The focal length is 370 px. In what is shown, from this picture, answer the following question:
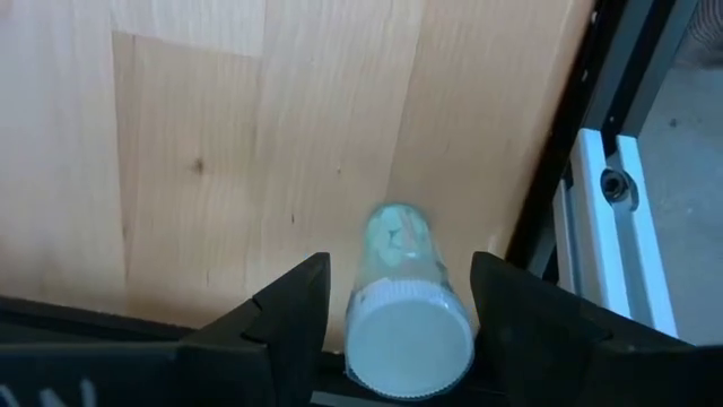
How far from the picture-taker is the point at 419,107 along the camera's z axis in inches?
4.65

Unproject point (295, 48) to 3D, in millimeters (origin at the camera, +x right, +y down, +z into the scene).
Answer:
(-22, -49, 113)

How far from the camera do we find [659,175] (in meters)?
0.853

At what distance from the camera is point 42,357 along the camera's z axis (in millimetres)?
35

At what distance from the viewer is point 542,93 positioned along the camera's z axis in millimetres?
116

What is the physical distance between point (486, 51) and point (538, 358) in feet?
0.289

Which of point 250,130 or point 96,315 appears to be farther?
point 96,315

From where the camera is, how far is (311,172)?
126 mm

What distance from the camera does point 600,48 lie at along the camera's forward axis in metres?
0.109

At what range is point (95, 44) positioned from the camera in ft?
0.374

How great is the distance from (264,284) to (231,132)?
5.9 cm

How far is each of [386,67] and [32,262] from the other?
0.508ft

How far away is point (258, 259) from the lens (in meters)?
0.139

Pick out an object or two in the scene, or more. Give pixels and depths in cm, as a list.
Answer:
- bottle (402,311): 7.2 cm

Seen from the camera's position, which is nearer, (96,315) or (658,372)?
(658,372)

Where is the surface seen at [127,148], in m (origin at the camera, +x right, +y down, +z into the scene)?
(-0.082, -0.020, 0.125)

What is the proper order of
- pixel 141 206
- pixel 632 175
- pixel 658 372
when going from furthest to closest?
pixel 141 206 → pixel 632 175 → pixel 658 372

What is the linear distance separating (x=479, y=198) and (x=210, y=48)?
10.1cm
